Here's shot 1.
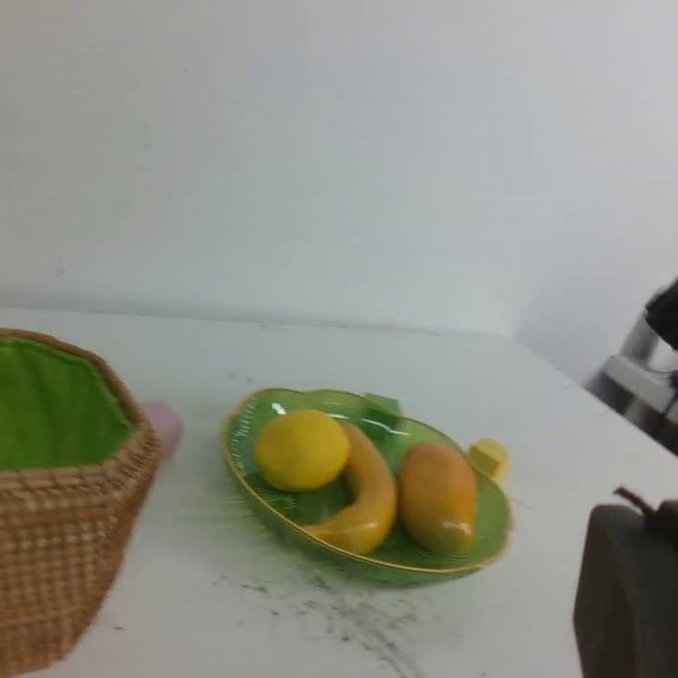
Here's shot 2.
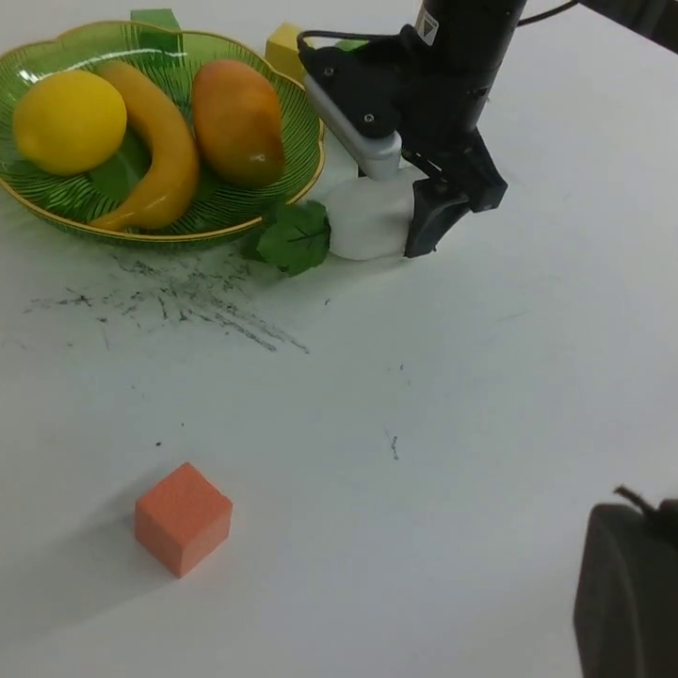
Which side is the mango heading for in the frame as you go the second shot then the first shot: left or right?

right

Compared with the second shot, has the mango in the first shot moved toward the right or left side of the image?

right

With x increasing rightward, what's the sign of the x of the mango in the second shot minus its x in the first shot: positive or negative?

negative

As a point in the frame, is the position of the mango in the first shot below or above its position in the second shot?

below

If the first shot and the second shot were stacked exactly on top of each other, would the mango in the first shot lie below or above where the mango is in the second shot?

below

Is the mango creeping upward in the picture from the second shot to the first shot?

no

